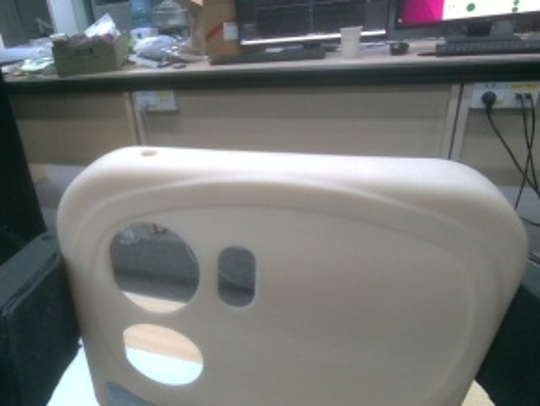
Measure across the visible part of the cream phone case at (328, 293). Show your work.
Physical span: about 8.1 cm
Edge pixels: (73, 293), (514, 293)
Span in the image = 514 - 73 = 441 px
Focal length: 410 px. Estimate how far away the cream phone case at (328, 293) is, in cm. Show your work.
Depth = focal length * physical span / span in the image = 410 * 8.1 / 441 = 7.5 cm
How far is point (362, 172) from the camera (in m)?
0.07
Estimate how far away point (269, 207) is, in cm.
6.7
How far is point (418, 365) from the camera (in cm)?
7.4
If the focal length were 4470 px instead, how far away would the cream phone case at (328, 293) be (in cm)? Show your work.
Depth = focal length * physical span / span in the image = 4470 * 8.1 / 441 = 82.1 cm
